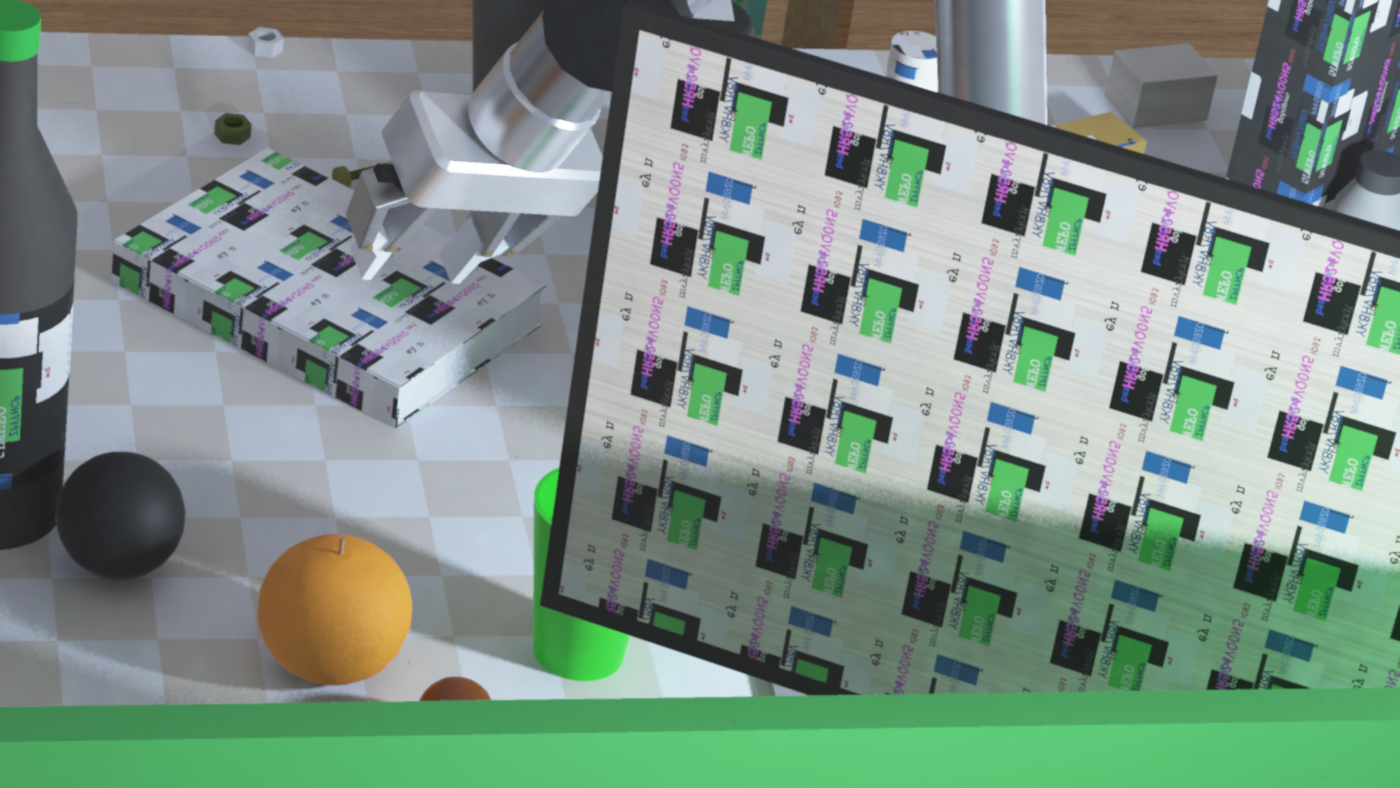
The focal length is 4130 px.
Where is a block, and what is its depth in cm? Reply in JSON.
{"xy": [1161, 85], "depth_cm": 265.0}
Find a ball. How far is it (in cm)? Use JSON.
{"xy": [120, 515], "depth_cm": 210.5}
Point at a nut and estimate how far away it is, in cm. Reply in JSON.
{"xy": [232, 129], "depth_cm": 249.9}
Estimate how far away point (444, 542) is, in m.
2.21
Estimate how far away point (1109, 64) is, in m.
2.73
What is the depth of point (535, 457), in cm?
228.4
